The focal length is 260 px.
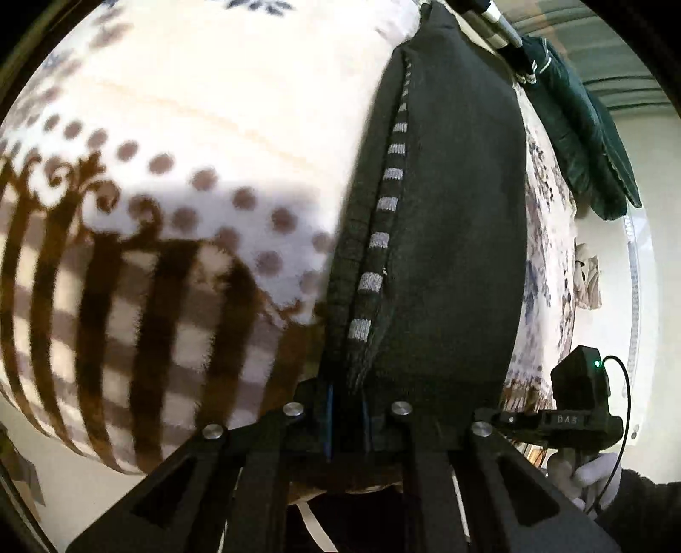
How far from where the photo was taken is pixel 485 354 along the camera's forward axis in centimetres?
19.0

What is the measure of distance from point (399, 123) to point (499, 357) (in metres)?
0.205

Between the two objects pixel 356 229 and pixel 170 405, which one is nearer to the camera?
pixel 170 405

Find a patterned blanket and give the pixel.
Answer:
(179, 141)

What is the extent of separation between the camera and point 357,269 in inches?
5.40

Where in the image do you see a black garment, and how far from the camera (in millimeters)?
[451, 238], 180 millimeters

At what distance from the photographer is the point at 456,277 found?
179 millimetres

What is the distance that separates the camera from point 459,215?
0.187 meters

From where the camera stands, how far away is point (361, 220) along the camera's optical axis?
0.143 m

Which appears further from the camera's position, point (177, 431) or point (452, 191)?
point (452, 191)

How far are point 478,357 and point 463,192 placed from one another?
5.23 inches

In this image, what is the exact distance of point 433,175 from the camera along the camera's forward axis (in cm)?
17.7

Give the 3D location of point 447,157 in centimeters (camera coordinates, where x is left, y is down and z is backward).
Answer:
(-7.9, -10.6, -18.7)

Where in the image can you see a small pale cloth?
(588,272)

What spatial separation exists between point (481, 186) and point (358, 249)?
5.86 inches

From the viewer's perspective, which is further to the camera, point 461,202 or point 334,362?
point 461,202

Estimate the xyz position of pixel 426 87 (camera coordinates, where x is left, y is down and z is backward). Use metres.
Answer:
(-0.070, -0.183, -0.185)

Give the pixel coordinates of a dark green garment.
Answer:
[596,141]

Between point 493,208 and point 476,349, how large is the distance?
5.06 inches

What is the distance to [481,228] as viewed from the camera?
0.199 m

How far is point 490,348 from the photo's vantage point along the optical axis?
7.61 inches
